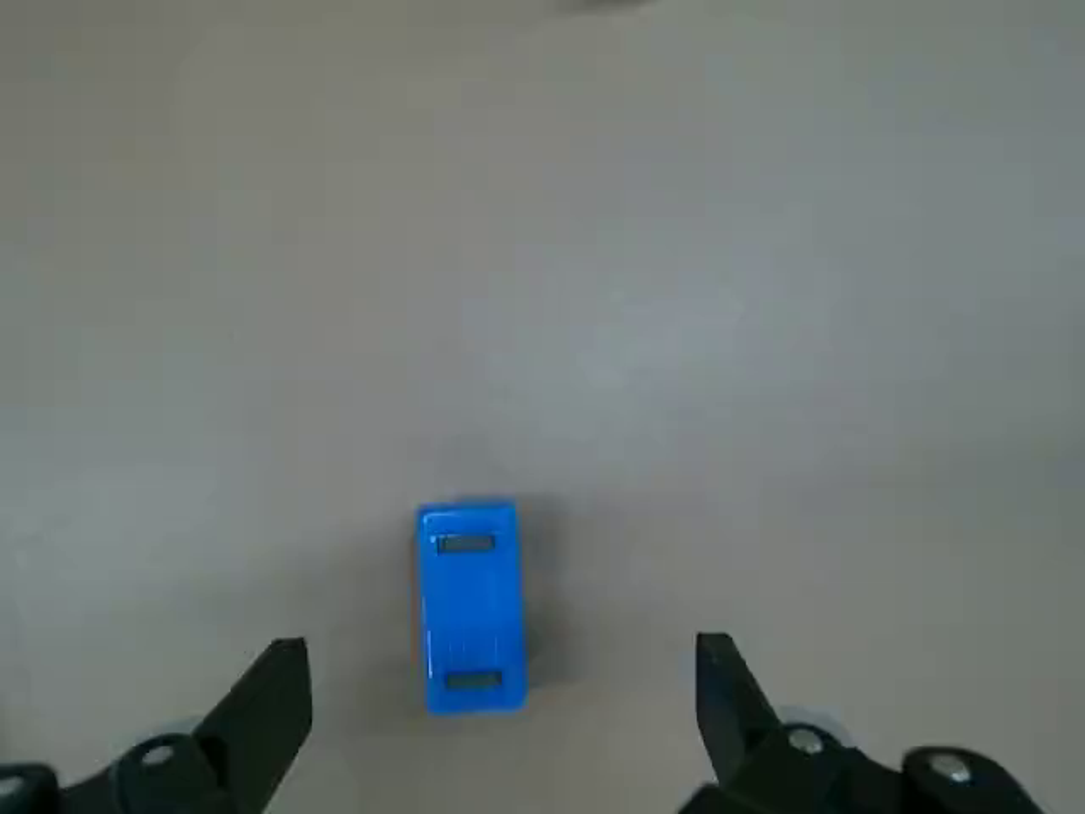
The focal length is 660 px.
Q1. Ignore everything else; how wide is the blue eraser at (468, 543) (cm)? Number only.
A1. 5.3

Q2. What's the span of the blue eraser at (468, 543) along its longest direction (cm)? Number only.
A2. 10.9

